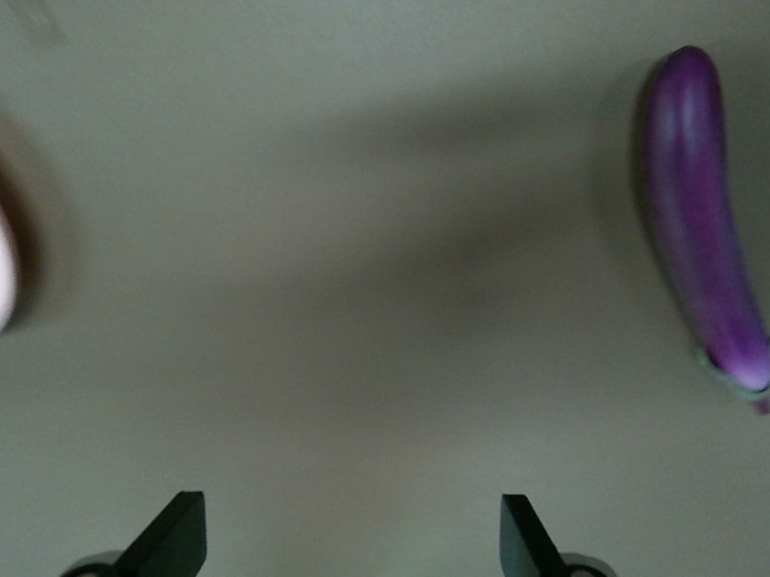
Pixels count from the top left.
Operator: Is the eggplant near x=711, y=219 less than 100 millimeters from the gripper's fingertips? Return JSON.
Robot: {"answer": false}
